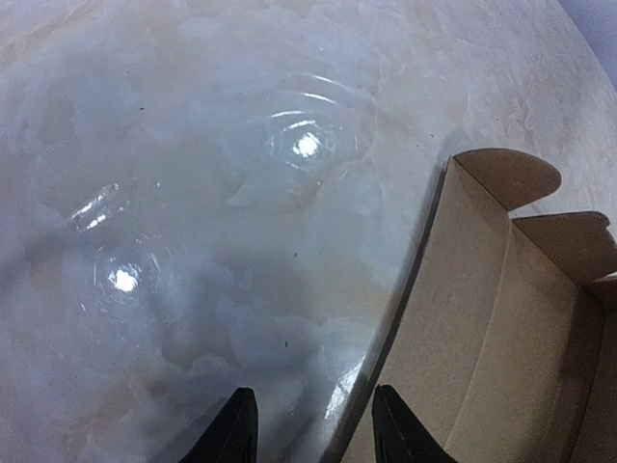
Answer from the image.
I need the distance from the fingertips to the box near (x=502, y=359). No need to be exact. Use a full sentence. The gap between the jaw tips and the box is about 10 centimeters.
